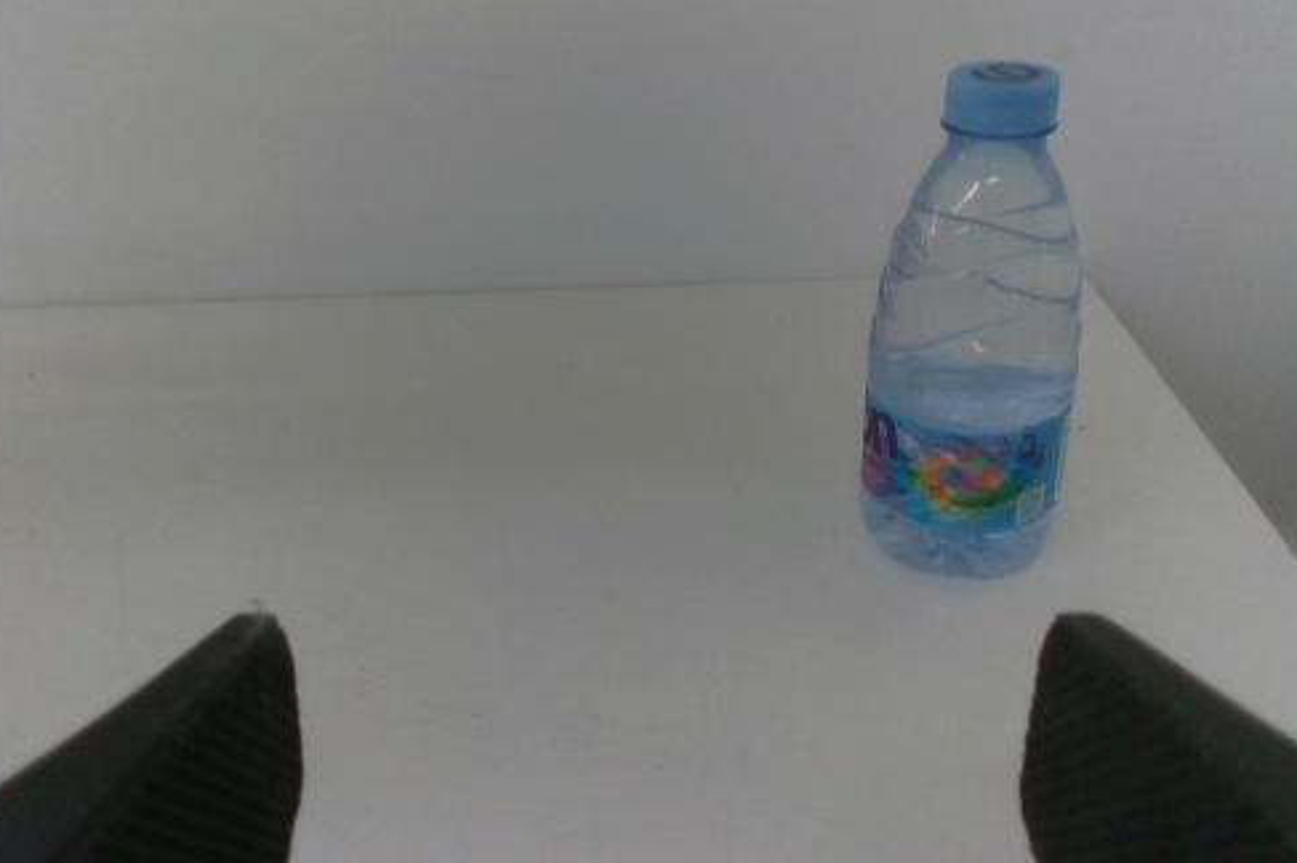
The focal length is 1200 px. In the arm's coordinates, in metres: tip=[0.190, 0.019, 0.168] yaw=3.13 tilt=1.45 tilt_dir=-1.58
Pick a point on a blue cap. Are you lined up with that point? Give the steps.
Blue cap: at (1005, 91)
Going straight down, the gripper lands: below the image
Gap right in the image ~ 0.104 m
Gap up in the image ~ 0.241 m
Image right, in the arm's axes = (cos(yaw), sin(yaw)) = (cos(3.13), sin(3.13)) = (-1.000, 0.012)
Image up, in the arm's axes = (-sin(yaw), cos(yaw)) = (-0.012, -1.000)
Move = gap right * image right + gap up * image up = 0.104 * (-1.000, 0.012) + 0.241 * (-0.012, -1.000) = (-0.107, -0.240) m
Target = tip + move = (0.190, 0.019) + (-0.107, -0.240) = (0.083, -0.221) m
Length of the move = sqrt((-0.107)**2 + (-0.240)**2) = 0.263 m
Lined up (within 0.02 m)? 0.263 >= 0.02, so no
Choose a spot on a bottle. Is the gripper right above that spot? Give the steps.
Bottle: at (976, 320)
Going straight down, the gripper lands: below the image
Gap right in the image ~ 0.103 m
Gap up in the image ~ 0.238 m
Image right, in the arm's axes = (cos(yaw), sin(yaw)) = (cos(3.13), sin(3.13)) = (-1.000, 0.012)
Image up, in the arm's axes = (-sin(yaw), cos(yaw)) = (-0.012, -1.000)
Move = gap right * image right + gap up * image up = 0.103 * (-1.000, 0.012) + 0.238 * (-0.012, -1.000) = (-0.106, -0.237) m
Target = tip + move = (0.190, 0.019) + (-0.106, -0.237) = (0.084, -0.218) m
Length of the move = sqrt((-0.106)**2 + (-0.237)**2) = 0.260 m
Lined up (within 0.02 m)? 0.260 >= 0.02, so no
